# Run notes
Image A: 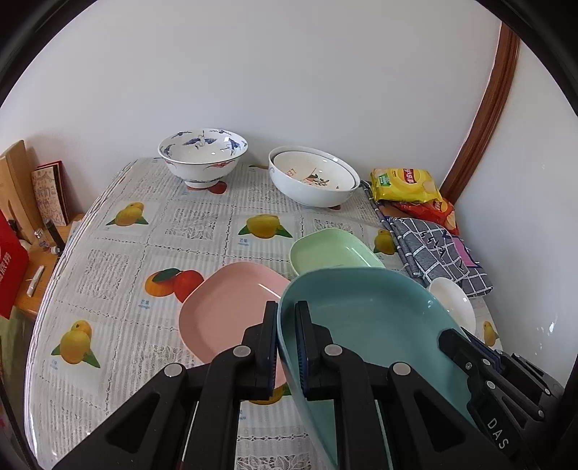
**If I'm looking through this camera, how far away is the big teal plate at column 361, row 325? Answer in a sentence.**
The camera sees the big teal plate at column 361, row 325 at a depth of 0.145m.

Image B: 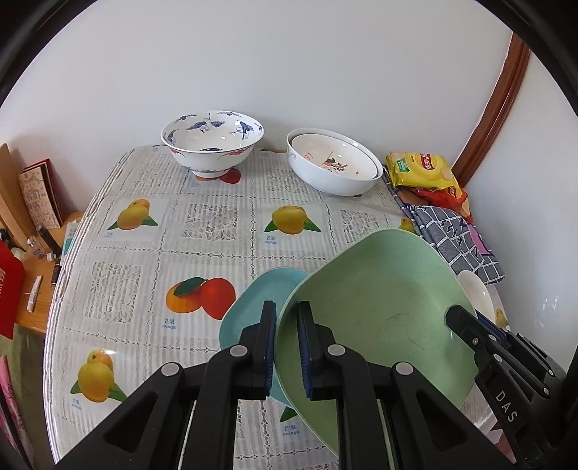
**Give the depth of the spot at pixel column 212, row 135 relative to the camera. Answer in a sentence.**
In this image, the depth of the spot at pixel column 212, row 135 is roughly 0.390m.

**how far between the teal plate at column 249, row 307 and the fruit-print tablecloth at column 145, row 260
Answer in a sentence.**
The estimated distance from the fruit-print tablecloth at column 145, row 260 to the teal plate at column 249, row 307 is 0.153m.

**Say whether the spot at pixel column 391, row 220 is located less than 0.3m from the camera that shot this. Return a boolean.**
false

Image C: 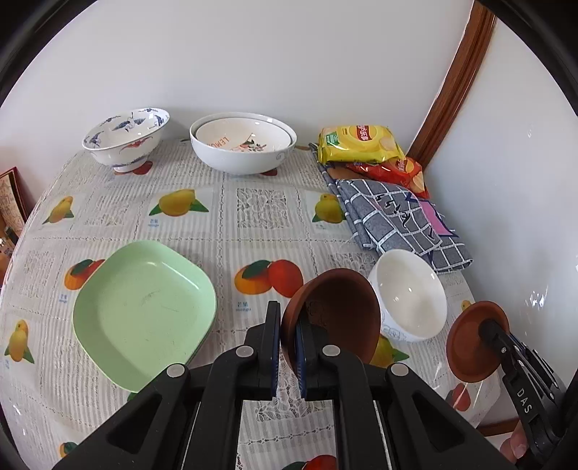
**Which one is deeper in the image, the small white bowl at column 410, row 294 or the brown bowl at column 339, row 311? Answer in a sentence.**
Comparing how far the brown bowl at column 339, row 311 and the small white bowl at column 410, row 294 are from the camera, the farther is the small white bowl.

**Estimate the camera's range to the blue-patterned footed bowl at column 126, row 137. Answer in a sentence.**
In camera coordinates, the blue-patterned footed bowl at column 126, row 137 has a depth of 0.337m.

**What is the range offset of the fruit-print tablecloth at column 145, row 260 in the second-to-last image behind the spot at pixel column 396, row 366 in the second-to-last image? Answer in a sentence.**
Along the viewing axis, the fruit-print tablecloth at column 145, row 260 in the second-to-last image lies beyond the spot at pixel column 396, row 366 in the second-to-last image by 0.181m.

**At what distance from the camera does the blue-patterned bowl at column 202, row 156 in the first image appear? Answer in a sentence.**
The blue-patterned bowl at column 202, row 156 in the first image lies at roughly 0.446m from the camera.

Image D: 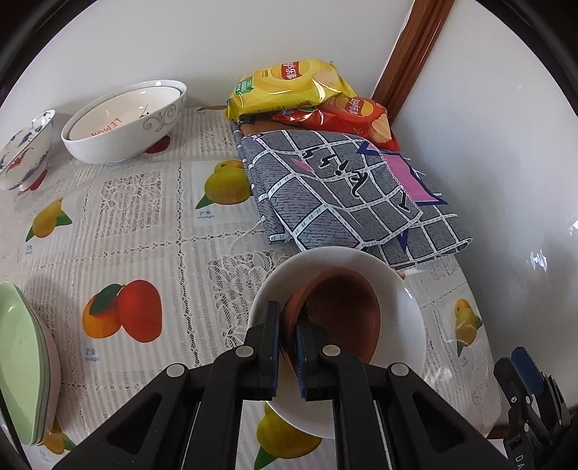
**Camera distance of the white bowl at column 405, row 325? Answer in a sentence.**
The distance from the camera to the white bowl at column 405, row 325 is 0.138m.

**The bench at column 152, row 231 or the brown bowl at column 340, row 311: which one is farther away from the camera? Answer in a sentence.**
Looking at the bench at column 152, row 231 and the brown bowl at column 340, row 311, the one further back is the bench.

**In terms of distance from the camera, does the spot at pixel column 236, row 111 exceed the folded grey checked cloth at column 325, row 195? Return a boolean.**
true

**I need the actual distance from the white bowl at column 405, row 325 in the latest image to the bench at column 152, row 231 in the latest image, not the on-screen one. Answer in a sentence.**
Measured point to point, the white bowl at column 405, row 325 in the latest image and the bench at column 152, row 231 in the latest image are 0.230m apart.

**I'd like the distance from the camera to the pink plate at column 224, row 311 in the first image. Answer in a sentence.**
Seen from the camera, the pink plate at column 224, row 311 in the first image lies at a depth of 0.251m.

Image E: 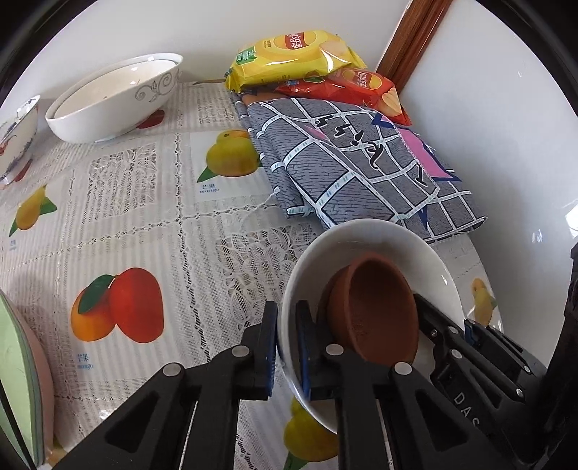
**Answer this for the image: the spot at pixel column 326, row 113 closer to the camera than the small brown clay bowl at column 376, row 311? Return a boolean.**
false

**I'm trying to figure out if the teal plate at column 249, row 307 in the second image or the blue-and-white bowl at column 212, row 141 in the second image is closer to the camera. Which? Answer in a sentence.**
Looking at the teal plate at column 249, row 307 in the second image and the blue-and-white bowl at column 212, row 141 in the second image, what sits nearer the lens is the teal plate.

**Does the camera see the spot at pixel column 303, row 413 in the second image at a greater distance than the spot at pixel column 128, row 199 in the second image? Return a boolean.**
false

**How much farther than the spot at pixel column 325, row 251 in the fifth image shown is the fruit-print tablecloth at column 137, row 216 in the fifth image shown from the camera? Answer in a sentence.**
The depth offset of the fruit-print tablecloth at column 137, row 216 in the fifth image shown relative to the spot at pixel column 325, row 251 in the fifth image shown is 0.037m.

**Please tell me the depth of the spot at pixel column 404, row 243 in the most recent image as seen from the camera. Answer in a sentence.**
The range from the camera to the spot at pixel column 404, row 243 in the most recent image is 0.129m.

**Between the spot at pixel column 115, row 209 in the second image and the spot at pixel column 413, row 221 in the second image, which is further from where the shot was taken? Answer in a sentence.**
Of the spot at pixel column 413, row 221 in the second image and the spot at pixel column 115, row 209 in the second image, the one farther from the camera is the spot at pixel column 413, row 221 in the second image.

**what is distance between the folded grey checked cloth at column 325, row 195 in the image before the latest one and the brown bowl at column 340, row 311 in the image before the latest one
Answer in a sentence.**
The distance separating the folded grey checked cloth at column 325, row 195 in the image before the latest one and the brown bowl at column 340, row 311 in the image before the latest one is roughly 0.101m.

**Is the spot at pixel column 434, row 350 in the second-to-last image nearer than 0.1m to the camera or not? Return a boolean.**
false

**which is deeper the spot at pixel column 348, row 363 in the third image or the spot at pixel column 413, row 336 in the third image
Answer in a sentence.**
Depth comparison of the spot at pixel column 348, row 363 in the third image and the spot at pixel column 413, row 336 in the third image: the farther is the spot at pixel column 413, row 336 in the third image.

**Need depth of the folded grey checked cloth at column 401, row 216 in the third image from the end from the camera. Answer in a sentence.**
Judging by eye, the folded grey checked cloth at column 401, row 216 in the third image from the end is 0.362m from the camera.

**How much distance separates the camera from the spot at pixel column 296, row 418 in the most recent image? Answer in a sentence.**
Seen from the camera, the spot at pixel column 296, row 418 in the most recent image lies at a depth of 0.114m.

